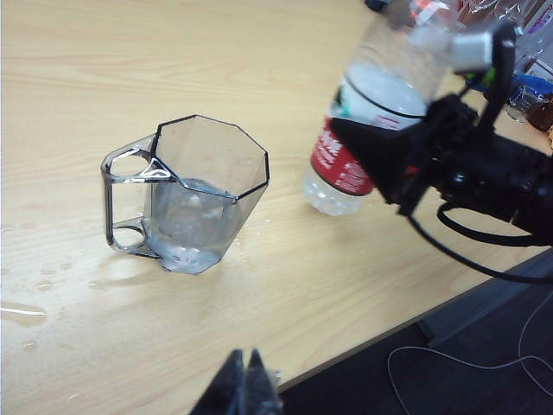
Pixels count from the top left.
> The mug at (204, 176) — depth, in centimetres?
31.6 centimetres.
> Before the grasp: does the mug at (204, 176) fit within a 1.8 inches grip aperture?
No.
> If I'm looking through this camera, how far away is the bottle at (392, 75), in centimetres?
29.6 centimetres.
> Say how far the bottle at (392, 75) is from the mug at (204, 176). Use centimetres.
16.5 centimetres.
